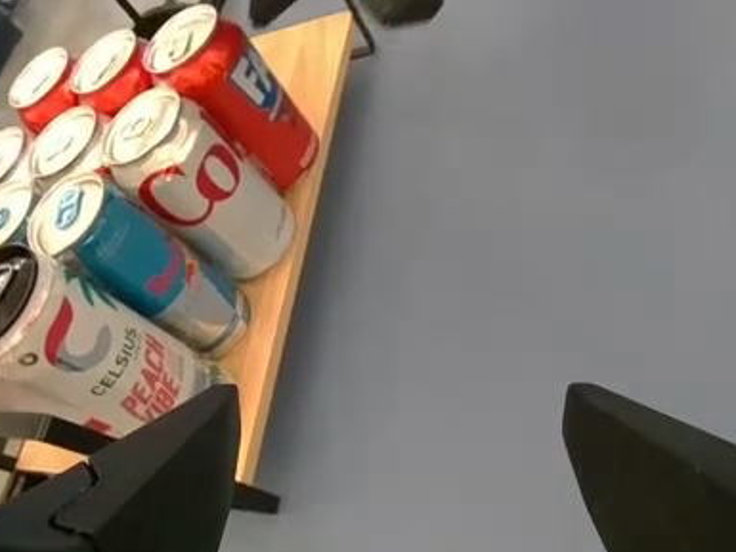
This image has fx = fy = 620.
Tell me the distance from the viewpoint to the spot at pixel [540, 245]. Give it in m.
0.39
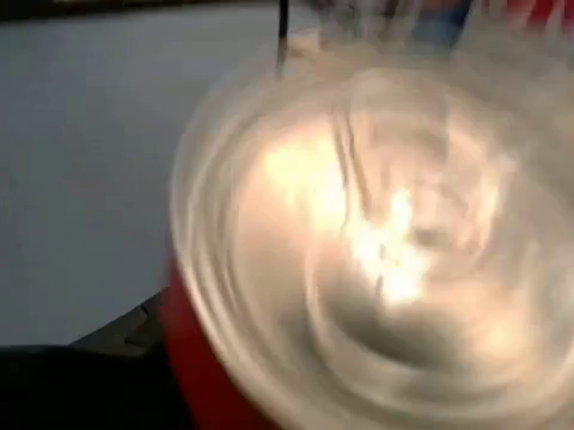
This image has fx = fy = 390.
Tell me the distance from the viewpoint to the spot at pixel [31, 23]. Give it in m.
0.42
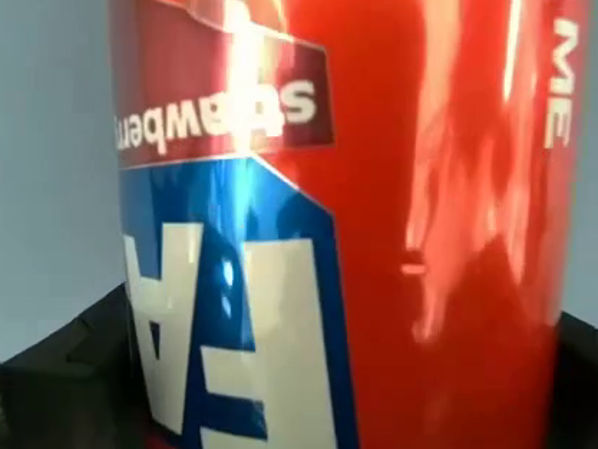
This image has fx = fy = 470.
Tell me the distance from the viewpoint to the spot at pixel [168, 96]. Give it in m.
0.06
